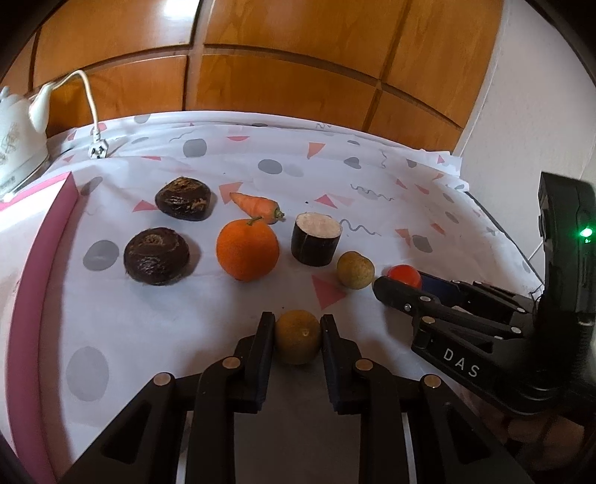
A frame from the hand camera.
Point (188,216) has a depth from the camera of 16.4 centimeters.
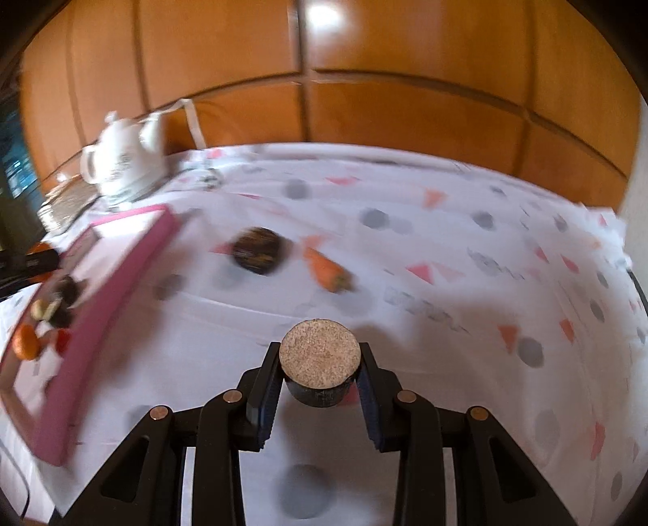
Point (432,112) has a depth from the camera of 30.2 centimeters.
